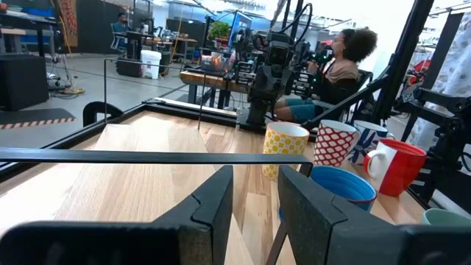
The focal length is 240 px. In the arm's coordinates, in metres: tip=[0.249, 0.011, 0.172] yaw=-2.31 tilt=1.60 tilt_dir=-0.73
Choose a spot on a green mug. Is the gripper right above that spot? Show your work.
Green mug: pixel (436, 216)
Spot straight below the gripper: below the picture
Offset right in the picture ≈ 0.250 m
Offset up in the picture ≈ 0.147 m
Picture right, in the arm's axes = (cos(yaw), sin(yaw)) = (cos(-2.31), sin(-2.31)) = (-0.674, -0.739)
Picture up, in the arm's axes = (-sin(yaw), cos(yaw)) = (0.739, -0.674)
Move = offset right × picture right + offset up × picture up = 0.250 × (-0.674, -0.739) + 0.147 × (0.739, -0.674) = (-0.060, -0.284) m
New position = tip + move = (0.249, 0.011) + (-0.060, -0.284) = (0.189, -0.273) m
Distance to move = √((-0.060)² + (-0.284)²) = 0.290 m
Lined up (within 0.02 m)? 0.290 ≥ 0.02, so no
